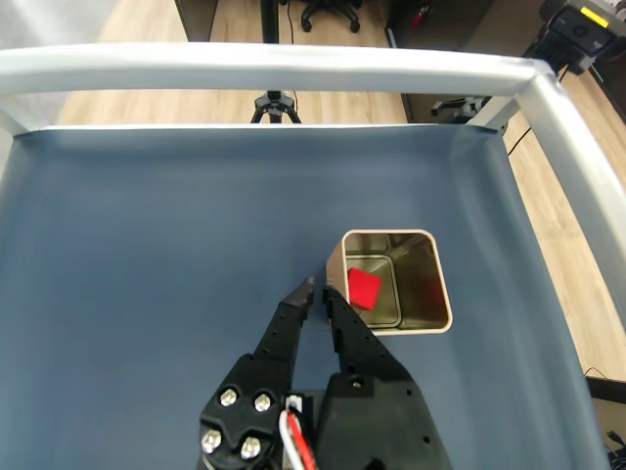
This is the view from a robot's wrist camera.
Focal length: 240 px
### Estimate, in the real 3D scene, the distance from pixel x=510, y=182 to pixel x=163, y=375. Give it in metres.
0.460 m

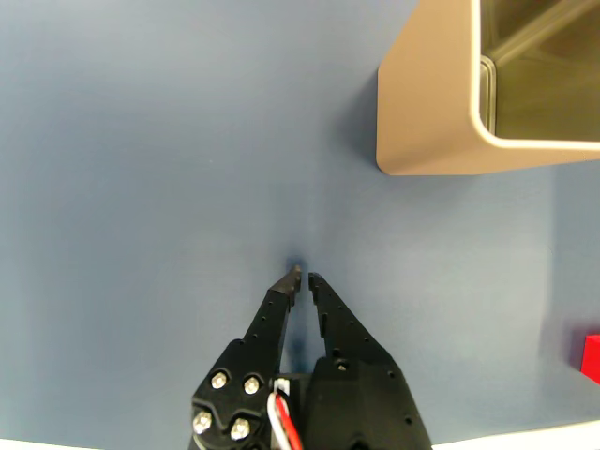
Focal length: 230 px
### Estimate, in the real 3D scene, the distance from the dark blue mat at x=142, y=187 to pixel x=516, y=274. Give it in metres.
0.258 m

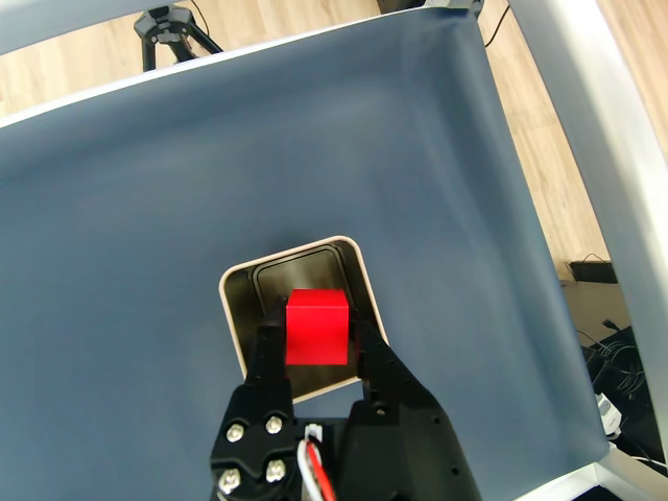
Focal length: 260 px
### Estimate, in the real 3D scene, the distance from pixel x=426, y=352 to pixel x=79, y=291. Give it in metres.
0.288 m

